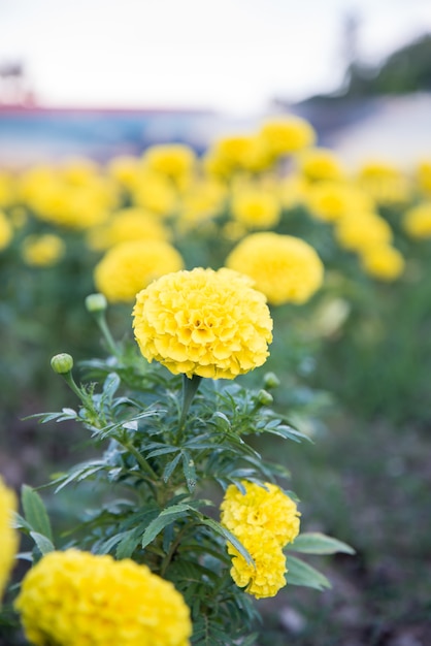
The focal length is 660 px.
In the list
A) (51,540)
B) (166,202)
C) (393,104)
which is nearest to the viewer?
(51,540)

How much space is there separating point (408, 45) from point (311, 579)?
1827 centimetres

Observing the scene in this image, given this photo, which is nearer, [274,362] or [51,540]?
[51,540]

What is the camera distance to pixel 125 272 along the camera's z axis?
2.13m

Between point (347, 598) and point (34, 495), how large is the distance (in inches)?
53.8

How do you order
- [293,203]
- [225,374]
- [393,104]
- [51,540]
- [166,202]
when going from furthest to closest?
1. [393,104]
2. [166,202]
3. [293,203]
4. [51,540]
5. [225,374]

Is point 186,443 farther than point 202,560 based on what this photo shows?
No

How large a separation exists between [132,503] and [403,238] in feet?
14.4

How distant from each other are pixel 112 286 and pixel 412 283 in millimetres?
3068

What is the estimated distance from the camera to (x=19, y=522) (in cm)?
116

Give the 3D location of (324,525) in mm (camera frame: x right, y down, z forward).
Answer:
(413, 769, 2514)

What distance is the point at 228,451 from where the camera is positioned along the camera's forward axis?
1160mm

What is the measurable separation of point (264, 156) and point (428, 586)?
7.11 feet

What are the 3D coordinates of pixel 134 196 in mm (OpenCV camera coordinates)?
(-553, -863, 4523)

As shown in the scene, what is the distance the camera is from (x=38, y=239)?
349cm

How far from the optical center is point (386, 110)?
8.60m

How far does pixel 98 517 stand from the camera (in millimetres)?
1213

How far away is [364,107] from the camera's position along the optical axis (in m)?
8.70

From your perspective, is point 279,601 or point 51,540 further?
point 279,601

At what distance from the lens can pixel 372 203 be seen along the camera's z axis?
4.96 m

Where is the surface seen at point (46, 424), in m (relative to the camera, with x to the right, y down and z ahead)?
(-0.82, 0.49, 3.21)

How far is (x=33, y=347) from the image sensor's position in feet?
12.4

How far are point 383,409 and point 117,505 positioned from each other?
8.19 ft
